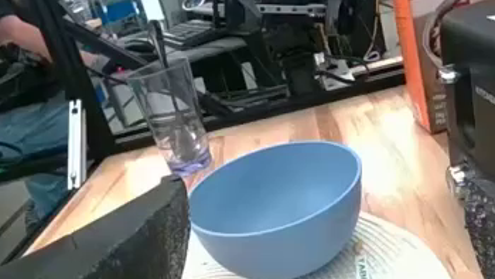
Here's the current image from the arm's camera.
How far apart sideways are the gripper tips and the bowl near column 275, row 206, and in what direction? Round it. 2 cm left
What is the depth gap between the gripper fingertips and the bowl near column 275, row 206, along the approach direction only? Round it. 28 cm
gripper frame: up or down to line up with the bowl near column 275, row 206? down
